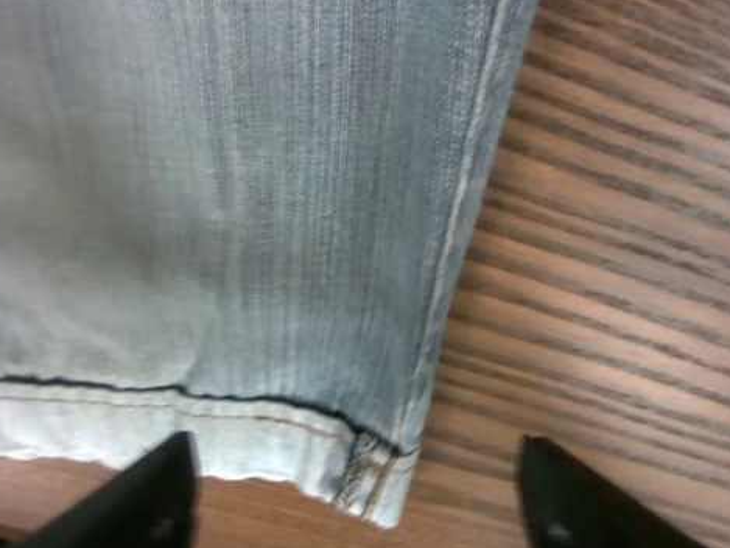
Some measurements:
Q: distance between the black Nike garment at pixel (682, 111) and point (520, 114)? This photo doesn't show any black Nike garment.
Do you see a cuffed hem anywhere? Yes.
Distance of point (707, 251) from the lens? About 11.1 centimetres.
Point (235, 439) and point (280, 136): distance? About 9.3 centimetres.
